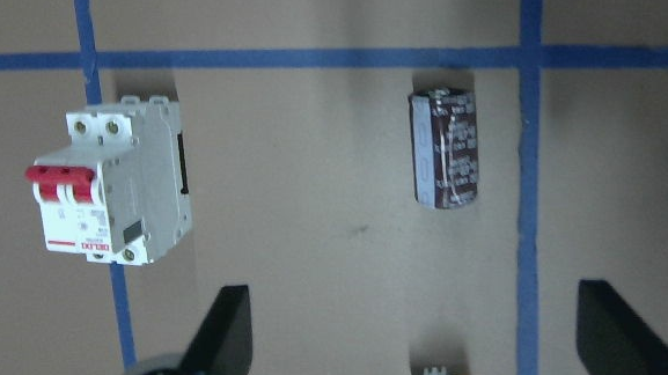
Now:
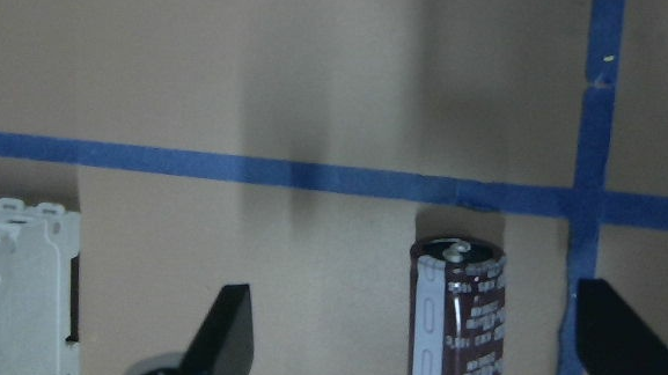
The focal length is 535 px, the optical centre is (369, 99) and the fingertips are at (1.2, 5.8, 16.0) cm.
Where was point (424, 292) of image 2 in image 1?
[417, 119]
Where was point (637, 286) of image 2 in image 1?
[569, 110]
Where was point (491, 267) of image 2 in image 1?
[460, 98]
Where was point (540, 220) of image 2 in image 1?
[498, 71]
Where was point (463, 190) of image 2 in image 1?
[443, 56]
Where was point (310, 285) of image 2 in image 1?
[344, 134]
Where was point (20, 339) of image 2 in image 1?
[154, 184]
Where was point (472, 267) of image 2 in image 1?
[447, 98]
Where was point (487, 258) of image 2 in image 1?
[459, 94]
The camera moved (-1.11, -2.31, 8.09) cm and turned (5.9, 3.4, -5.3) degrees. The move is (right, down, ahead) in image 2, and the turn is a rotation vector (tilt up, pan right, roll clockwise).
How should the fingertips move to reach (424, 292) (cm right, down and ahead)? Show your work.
In image 1: (417, 119)
Lens distortion: small
Corrected for the turn = (417, 119) rotated by (-5.9, -3.4, 5.3) degrees = (381, 177)
Disparity in y = 177 - 292 = -115 px
Pixels from centre = 177 - 99 = 78 px
Depth = (focal length * move down - pixels from centre * move ahead) / disparity = (535 * (-2.31) - 78 * 8.09) / (-115) = (-1235.85 - 631.02) / (-115) = -1866.87 / (-115) = 16.2 cm
Right of the camera = (x - centre x) * depth / focal length = (424 - 369) * 16.2 / 535 = 1.7 cm
Down from the camera = (y - centre y) * depth / focal length = (292 - 99) * 16.2 / 535 = 5.8 cm
Offset = (right, down, depth) - fingertips = (1.7, 5.8, 16.2) - (1.2, 5.8, 16.0) = (0.5, 0.0, 0.2) cm
Between the fingers? yes
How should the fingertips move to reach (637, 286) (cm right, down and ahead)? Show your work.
In image 1: (569, 110)
Lens distortion: small
Corrected for the turn = (569, 110) rotated by (-5.9, -3.4, 5.3) degrees = (531, 181)
Disparity in x = 531 - 637 = -106 px
Pixels from centre = 531 - 369 = 162 px
Depth = (focal length * move right - pixels from centre * move ahead) / disparity = (535 * (-1.11) - 162 * 8.09) / (-106) = (-593.85 - 1310.58) / (-106) = -1904.43 / (-106) = 18.0 cm
Right of the camera = (x - centre x) * depth / focal length = (637 - 369) * 18.0 / 535 = 9.0 cm
Down from the camera = (y - centre y) * depth / focal length = (286 - 99) * 18.0 / 535 = 6.3 cm
Offset = (right, down, depth) - fingertips = (9.0, 6.3, 18.0) - (1.2, 5.8, 16.0) = (7.8, 0.5, 2.0) cm
Between the fingers? no
